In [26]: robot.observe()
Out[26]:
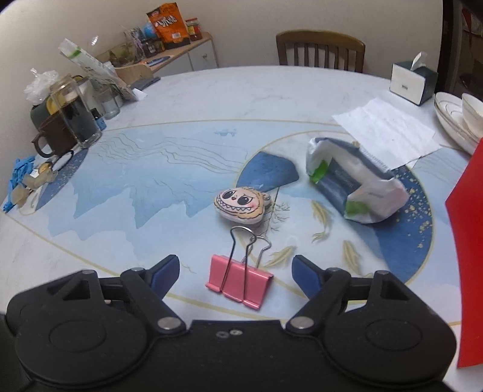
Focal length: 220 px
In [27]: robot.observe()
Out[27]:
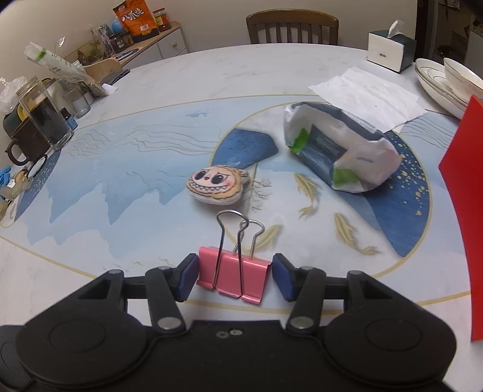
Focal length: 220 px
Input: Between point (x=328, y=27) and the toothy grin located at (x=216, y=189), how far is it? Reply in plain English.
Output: The distance separating the toothy grin located at (x=216, y=189) and point (x=328, y=27) is roughly 110.8 centimetres.
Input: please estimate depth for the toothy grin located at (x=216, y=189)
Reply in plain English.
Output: From the viewpoint of this photo, the toothy grin located at (x=216, y=189) is 18.0 centimetres away.
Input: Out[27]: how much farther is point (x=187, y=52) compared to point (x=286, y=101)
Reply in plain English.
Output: Point (x=187, y=52) is more remote from the camera than point (x=286, y=101) by 73.6 centimetres.
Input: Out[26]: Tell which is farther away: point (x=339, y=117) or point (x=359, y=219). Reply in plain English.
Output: Depth comparison of point (x=339, y=117) and point (x=359, y=219): the farther is point (x=339, y=117).
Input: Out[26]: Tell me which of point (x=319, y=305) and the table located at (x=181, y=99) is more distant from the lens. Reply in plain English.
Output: For point (x=319, y=305) versus the table located at (x=181, y=99), the deeper object is the table located at (x=181, y=99).
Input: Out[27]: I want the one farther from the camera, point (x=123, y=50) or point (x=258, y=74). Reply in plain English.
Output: Out of point (x=123, y=50) and point (x=258, y=74), the one further from the camera is point (x=123, y=50).
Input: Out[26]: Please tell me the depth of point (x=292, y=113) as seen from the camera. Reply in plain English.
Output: The estimated depth of point (x=292, y=113) from the camera is 35.5 centimetres.
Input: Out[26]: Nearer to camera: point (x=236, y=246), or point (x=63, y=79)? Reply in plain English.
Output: Of point (x=236, y=246) and point (x=63, y=79), nearest the camera position is point (x=236, y=246).
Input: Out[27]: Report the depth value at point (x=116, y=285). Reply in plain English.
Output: From the look of it, point (x=116, y=285) is 7.5 centimetres from the camera.
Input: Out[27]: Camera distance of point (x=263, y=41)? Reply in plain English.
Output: The depth of point (x=263, y=41) is 93.9 centimetres.
